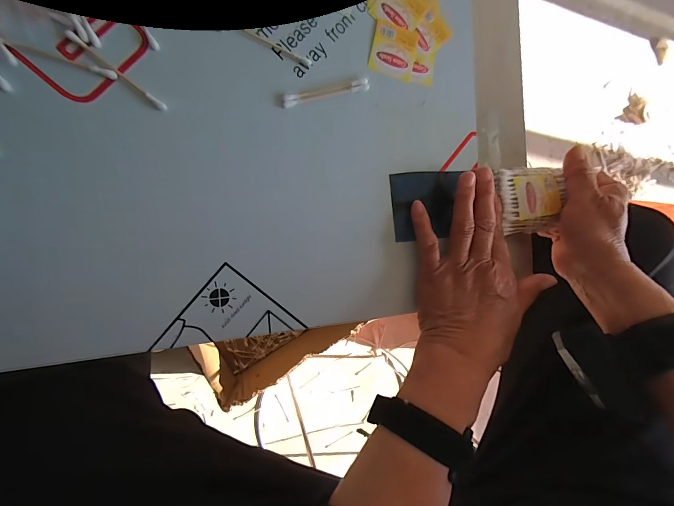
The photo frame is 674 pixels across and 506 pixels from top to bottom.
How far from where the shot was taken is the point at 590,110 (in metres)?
0.938

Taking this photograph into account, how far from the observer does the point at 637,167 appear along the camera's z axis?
3.069 ft

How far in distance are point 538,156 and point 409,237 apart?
2.731 feet

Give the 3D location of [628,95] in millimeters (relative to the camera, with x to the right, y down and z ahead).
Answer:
(861, -464, 950)

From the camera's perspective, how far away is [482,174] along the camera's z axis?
0.277 meters

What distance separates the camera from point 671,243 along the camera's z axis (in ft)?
1.085

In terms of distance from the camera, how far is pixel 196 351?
0.550 metres

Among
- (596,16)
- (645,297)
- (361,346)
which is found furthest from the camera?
(596,16)

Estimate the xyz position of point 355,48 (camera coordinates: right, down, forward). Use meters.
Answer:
(0.016, -0.170, 0.267)

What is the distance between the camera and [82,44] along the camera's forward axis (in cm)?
21.4

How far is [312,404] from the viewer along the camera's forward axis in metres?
0.720

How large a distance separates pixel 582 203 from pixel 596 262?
53 millimetres

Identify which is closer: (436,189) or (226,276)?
(226,276)

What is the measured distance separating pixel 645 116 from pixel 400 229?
44.51 inches

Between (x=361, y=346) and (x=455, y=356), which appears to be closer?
(x=455, y=356)

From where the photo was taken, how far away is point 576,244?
0.926 feet

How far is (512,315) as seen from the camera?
0.866 feet

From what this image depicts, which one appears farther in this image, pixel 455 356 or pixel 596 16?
pixel 596 16

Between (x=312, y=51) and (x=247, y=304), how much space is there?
208 millimetres

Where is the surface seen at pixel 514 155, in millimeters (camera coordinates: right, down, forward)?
(172, -94, 312)

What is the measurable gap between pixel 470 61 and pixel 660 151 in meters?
1.138

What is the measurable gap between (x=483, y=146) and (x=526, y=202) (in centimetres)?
6.6

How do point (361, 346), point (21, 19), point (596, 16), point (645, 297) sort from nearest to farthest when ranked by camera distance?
point (21, 19) → point (645, 297) → point (361, 346) → point (596, 16)
